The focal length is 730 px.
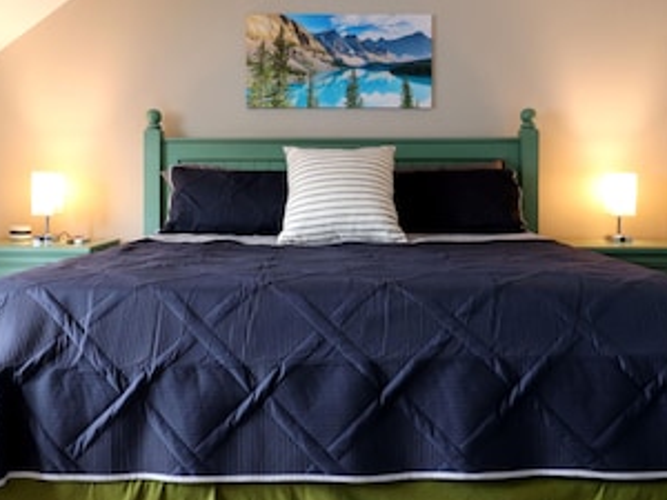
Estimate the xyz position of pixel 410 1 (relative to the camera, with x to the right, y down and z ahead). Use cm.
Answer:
(39, -126, 363)

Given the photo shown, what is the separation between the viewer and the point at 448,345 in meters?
1.61

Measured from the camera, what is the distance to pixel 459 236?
303 centimetres

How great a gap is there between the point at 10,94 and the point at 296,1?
1521 millimetres

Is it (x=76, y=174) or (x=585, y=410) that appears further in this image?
(x=76, y=174)

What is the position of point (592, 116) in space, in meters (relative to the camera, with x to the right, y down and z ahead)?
(1.32, -0.68, 3.66)

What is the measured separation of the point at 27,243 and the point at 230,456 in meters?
2.21

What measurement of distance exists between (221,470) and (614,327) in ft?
3.03

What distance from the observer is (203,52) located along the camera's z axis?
3.66 meters

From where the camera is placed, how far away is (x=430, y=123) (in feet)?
12.1

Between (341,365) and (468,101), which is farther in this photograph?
(468,101)

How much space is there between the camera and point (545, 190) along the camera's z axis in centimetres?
369

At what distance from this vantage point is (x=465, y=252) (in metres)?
2.49

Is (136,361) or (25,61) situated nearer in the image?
(136,361)

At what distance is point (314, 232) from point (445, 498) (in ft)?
4.74

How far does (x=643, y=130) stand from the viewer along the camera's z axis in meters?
3.67

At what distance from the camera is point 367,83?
3.65m

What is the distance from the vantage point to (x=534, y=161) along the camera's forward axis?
3587 mm

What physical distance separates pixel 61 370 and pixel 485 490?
3.18 feet

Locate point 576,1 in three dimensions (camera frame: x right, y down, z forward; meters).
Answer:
(1.23, -1.26, 3.63)

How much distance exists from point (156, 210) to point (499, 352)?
240cm
